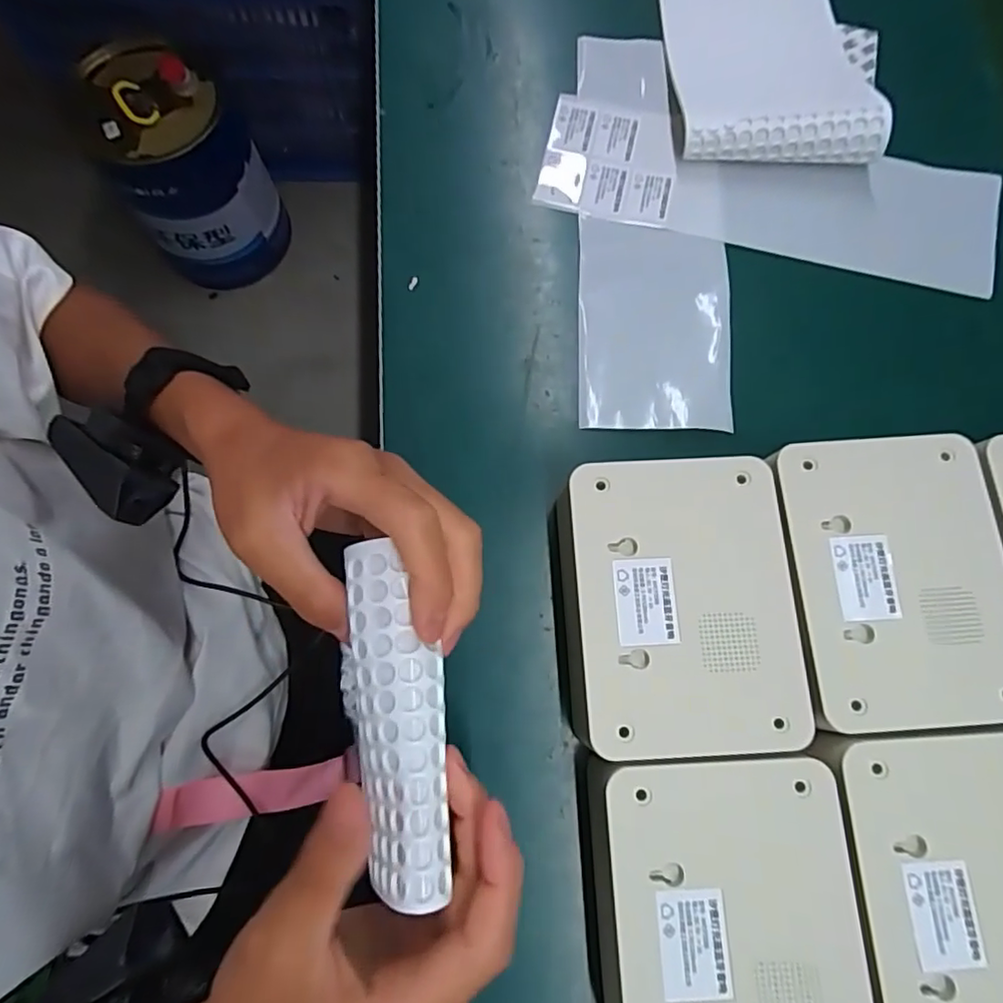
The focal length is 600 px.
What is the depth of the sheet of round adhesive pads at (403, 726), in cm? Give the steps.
Edge pixels: (386, 539), (403, 914)
Actual span ≈ 13.7 cm
Span in pixels = √((403 − 386)² + (914 − 539)²) = 375 px
Distance from the camera = focal length × actual span ÷ span in pixels = 600 × 13.7 ÷ 375 = 21.9 cm
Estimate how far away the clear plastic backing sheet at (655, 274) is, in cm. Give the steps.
Edge pixels: (647, 39), (655, 429)
Actual span ≈ 25.8 cm
Span in pixels = √((655 − 647)² + (429 − 39)²) = 390 px
Distance from the camera = focal length × actual span ÷ span in pixels = 600 × 25.8 ÷ 390 = 39.7 cm
